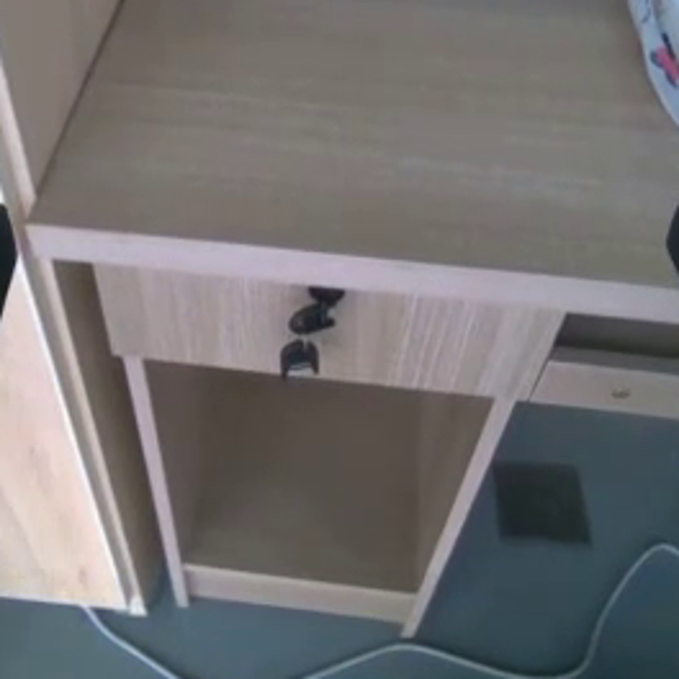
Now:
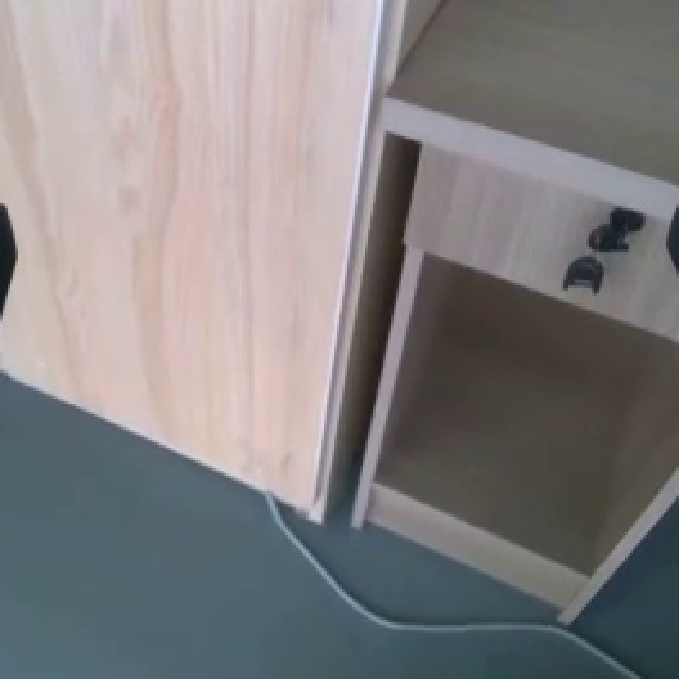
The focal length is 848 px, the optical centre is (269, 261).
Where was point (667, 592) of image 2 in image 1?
[493, 571]
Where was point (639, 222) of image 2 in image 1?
[337, 296]
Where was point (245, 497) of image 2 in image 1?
[61, 614]
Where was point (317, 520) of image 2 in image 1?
[141, 613]
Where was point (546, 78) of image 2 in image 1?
[207, 155]
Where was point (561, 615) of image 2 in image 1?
[404, 631]
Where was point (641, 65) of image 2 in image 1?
[305, 116]
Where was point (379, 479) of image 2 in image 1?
[188, 560]
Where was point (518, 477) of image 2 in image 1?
[326, 511]
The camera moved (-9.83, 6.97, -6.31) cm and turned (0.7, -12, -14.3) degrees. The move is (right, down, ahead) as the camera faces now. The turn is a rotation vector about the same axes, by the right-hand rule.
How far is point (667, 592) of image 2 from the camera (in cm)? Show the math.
In image 1: (493, 571)
Lens distortion: small
Corrected for the turn = (493, 571) rotated by (-0.7, 12, 14.3) degrees = (602, 678)
Disparity in y = 678 - 592 = 86 px
Pixels from centre = 678 - 261 = 417 px
Depth = (focal length · move down - pixels from centre · move ahead) / disparity = (848 · 6.97 - 417 · (-6.31)) / 86 = (5910.56 - (-2631.27)) / 86 = 8541.83 / 86 = 99.3 cm
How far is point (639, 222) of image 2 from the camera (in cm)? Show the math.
In image 1: (337, 296)
Lens distortion: small
Corrected for the turn = (337, 296) rotated by (-0.7, 12, 14.3) degrees = (507, 347)
Disparity in x = 507 - 639 = -132 px
Pixels from centre = 507 - 269 = 238 px
Depth = (focal length · move right - pixels from centre · move ahead) / disparity = (848 · (-9.83) - 238 · (-6.31)) / (-132) = (-8335.84 - (-1501.78)) / (-132) = -6834.06 / (-132) = 51.8 cm
